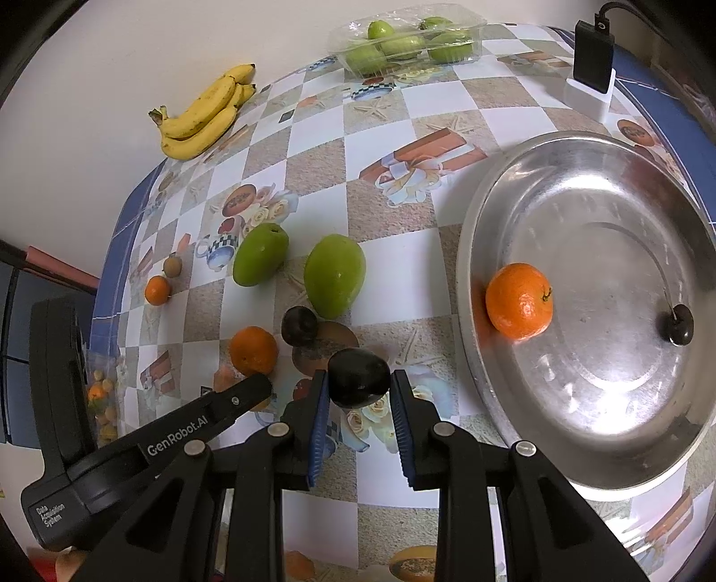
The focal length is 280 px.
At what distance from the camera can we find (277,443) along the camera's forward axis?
2.83 inches

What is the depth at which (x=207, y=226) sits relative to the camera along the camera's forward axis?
0.943 feet

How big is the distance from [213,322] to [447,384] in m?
0.216

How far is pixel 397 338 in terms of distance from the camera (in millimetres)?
173

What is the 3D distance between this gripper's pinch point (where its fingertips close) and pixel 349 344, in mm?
57

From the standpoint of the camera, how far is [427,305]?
17.0 cm

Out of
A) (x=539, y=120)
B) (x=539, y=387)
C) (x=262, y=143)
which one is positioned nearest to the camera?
(x=539, y=387)

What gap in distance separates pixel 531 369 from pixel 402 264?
0.108 metres

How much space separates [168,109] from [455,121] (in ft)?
1.792

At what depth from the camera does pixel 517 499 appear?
0.165 feet

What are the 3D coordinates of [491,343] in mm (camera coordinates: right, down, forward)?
(70, 18, 131)

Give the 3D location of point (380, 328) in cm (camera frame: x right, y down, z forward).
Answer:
(1.6, 1.3, 17.9)

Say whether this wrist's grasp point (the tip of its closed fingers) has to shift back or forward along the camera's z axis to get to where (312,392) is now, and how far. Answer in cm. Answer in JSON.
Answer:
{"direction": "back", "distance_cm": 2.7}

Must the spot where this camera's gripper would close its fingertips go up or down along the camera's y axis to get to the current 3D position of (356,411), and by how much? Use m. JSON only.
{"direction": "down", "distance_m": 0.031}

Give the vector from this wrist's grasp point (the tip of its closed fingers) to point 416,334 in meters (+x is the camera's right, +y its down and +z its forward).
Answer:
(0.037, -0.020, 0.040)

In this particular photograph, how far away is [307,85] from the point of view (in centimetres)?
29.8

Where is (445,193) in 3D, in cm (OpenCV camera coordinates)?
(6.5, -8.5, 18.2)

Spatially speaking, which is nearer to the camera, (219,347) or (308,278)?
(308,278)

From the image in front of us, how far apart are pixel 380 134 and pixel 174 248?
0.297 meters

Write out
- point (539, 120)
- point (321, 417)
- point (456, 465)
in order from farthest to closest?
point (539, 120) → point (321, 417) → point (456, 465)

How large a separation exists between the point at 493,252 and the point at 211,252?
27.3 cm

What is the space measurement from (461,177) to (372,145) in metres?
0.088

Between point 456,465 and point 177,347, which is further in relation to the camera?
point 177,347

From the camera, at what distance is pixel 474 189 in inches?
6.87

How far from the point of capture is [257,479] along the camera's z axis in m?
0.057

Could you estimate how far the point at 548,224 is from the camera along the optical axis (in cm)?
14.6

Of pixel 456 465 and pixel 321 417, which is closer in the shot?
pixel 456 465
